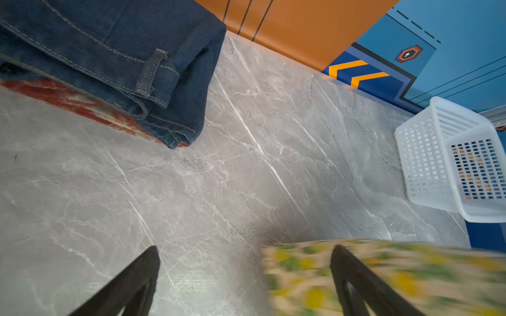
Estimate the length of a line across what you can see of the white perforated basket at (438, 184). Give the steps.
Actual span ≈ 25.7 cm
Opposite edges: (450, 101), (450, 211)
Span in the image = 211 − 101 = 110 px
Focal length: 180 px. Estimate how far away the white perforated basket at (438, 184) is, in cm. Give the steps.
Depth = focal length × actual span ÷ span in the image = 180 × 25.7 ÷ 110 = 42.1 cm
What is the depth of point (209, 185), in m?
0.277
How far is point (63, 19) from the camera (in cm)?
15.2
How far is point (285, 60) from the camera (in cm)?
40.5
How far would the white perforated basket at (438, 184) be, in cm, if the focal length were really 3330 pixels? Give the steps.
Depth = focal length × actual span ÷ span in the image = 3330 × 25.7 ÷ 110 = 778.0 cm
